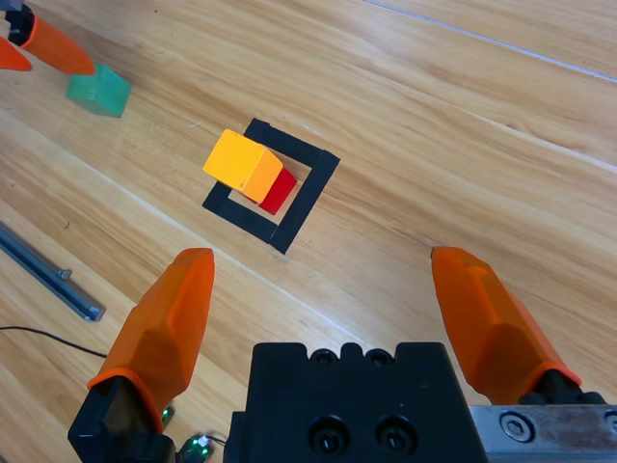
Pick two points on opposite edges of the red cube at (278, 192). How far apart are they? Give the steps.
True size ≈ 3.9 cm
Edge pixels: (267, 210), (291, 173)
Size in the image = √((291 − 267)² + (210 − 173)²) = 44 px
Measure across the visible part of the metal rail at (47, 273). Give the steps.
True size ≈ 2.4 cm
Edge pixels: (41, 282), (56, 264)
Size in the image = √((56 − 41)² + (282 − 264)²) = 23 px
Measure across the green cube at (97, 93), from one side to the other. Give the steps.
True size ≈ 5.3 cm
Edge pixels: (91, 111), (107, 65)
Size in the image = √((107 − 91)² + (111 − 65)²) = 49 px
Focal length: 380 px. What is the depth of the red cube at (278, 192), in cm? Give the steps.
Distance = focal length × true size ÷ size in the image = 380 × 3.9 ÷ 44 = 33.7 cm
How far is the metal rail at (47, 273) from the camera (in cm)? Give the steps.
Distance = focal length × true size ÷ size in the image = 380 × 2.4 ÷ 23 = 39.7 cm
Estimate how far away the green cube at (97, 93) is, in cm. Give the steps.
Distance = focal length × true size ÷ size in the image = 380 × 5.3 ÷ 49 = 41.1 cm
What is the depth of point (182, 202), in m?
0.384
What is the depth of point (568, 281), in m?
0.286
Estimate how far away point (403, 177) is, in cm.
33.1
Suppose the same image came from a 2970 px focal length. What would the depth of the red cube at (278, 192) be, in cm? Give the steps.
Distance = focal length × true size ÷ size in the image = 2970 × 3.9 ÷ 44 = 263.2 cm
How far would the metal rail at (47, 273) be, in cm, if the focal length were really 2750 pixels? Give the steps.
Distance = focal length × true size ÷ size in the image = 2750 × 2.4 ÷ 23 = 287.0 cm
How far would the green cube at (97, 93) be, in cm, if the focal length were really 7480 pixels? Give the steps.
Distance = focal length × true size ÷ size in the image = 7480 × 5.3 ÷ 49 = 809.1 cm
